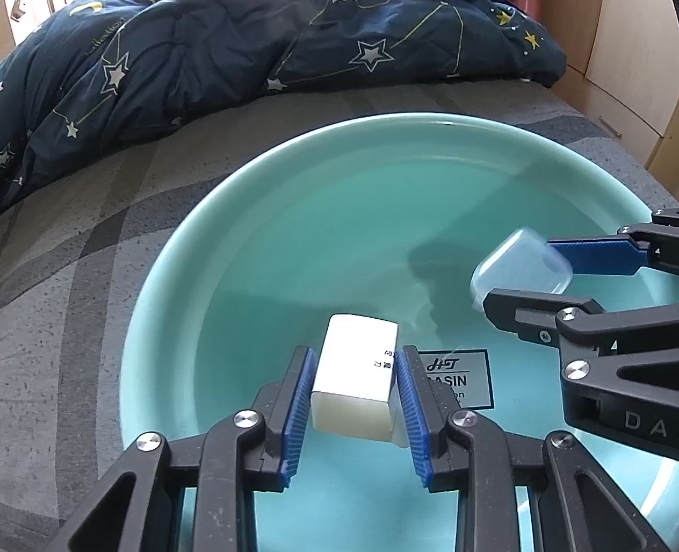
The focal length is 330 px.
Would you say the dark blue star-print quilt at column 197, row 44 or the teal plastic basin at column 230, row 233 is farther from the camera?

The dark blue star-print quilt

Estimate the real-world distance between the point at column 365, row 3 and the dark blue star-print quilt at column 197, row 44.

225 mm

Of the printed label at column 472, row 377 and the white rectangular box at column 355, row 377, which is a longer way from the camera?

The printed label

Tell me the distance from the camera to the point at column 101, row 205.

309 mm

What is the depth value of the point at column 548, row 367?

171 mm

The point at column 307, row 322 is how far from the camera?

195 mm

